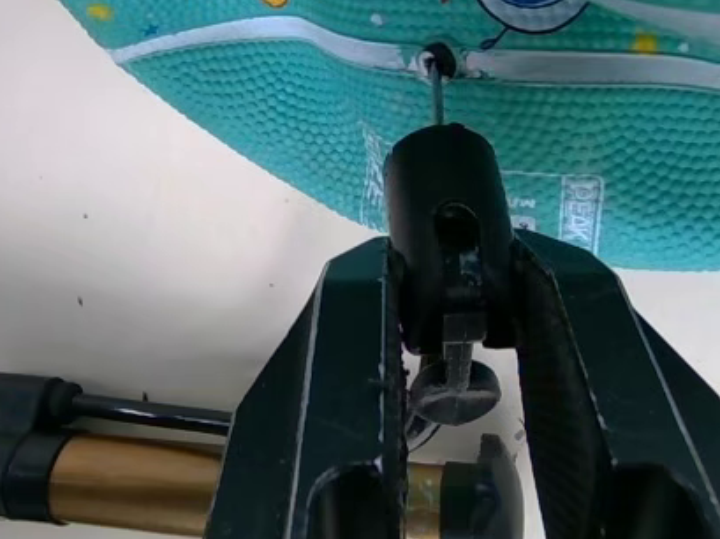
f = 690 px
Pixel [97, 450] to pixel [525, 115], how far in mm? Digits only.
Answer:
183
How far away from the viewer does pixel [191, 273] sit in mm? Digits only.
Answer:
242
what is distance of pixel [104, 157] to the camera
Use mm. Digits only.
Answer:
239
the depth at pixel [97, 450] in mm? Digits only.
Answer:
234
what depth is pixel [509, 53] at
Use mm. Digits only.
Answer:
118
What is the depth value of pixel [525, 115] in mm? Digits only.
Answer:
125
